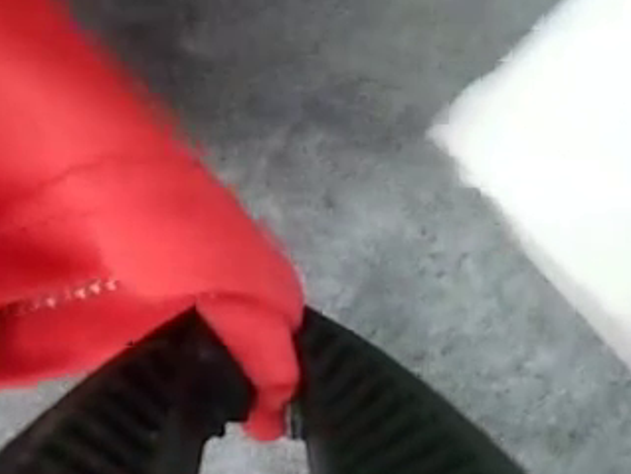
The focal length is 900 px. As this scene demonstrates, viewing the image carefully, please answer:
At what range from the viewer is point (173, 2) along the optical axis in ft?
0.541

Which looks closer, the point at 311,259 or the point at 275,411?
the point at 275,411

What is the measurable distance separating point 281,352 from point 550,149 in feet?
0.154

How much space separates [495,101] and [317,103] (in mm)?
48

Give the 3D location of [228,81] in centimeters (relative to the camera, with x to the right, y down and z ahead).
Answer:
(-1.7, -3.0, 17.0)

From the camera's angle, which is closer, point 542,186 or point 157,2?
point 542,186

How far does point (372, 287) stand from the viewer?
186mm

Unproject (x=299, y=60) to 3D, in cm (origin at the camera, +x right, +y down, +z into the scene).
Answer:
(-0.3, -3.3, 16.9)

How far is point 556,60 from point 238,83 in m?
0.065

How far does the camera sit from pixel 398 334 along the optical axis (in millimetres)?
190

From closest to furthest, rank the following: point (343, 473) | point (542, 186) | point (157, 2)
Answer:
1. point (343, 473)
2. point (542, 186)
3. point (157, 2)

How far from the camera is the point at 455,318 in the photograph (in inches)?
7.42

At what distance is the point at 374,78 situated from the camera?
17.0 centimetres

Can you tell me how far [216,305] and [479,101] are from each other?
0.162 feet

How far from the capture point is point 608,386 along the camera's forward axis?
0.195 m

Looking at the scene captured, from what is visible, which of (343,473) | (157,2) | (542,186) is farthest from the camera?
(157,2)

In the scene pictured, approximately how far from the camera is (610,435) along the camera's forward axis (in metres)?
0.199

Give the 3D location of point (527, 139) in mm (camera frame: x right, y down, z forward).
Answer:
(30, -14, 126)

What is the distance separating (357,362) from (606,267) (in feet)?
0.118

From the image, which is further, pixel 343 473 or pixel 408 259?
pixel 408 259

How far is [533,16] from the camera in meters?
0.165

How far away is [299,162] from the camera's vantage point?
17.6 cm
